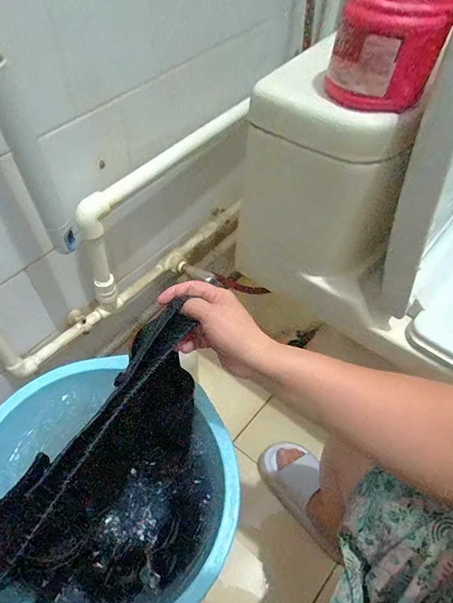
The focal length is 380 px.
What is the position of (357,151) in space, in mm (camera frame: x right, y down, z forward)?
(139, -157, 454)

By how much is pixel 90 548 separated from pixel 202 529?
5.55 inches

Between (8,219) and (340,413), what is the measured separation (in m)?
0.466

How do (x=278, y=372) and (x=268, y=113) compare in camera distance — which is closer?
(x=278, y=372)

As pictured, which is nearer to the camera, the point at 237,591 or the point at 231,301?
the point at 231,301

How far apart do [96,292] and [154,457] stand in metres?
0.318

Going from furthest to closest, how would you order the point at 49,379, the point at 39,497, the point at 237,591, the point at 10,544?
the point at 237,591, the point at 49,379, the point at 39,497, the point at 10,544

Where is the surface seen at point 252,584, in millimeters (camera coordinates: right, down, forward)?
(52, 549, 664)

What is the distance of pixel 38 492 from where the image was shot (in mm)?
401

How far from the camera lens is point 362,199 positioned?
52.4 cm

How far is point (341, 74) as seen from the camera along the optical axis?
43.8cm

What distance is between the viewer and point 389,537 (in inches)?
14.92

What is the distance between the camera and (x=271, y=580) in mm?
673

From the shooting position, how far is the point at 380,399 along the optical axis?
1.150 ft

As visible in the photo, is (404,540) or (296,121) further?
(296,121)

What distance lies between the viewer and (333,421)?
35.6 cm

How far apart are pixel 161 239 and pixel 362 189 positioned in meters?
0.426

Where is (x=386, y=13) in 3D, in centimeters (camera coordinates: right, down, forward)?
(13.9, -25.1, 39.3)

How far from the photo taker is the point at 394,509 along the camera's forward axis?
14.43 inches

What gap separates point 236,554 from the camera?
70.0 cm

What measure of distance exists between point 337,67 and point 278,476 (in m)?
0.675

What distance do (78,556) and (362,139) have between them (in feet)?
1.873

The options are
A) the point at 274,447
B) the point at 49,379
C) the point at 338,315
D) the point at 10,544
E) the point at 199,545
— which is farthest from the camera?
the point at 274,447
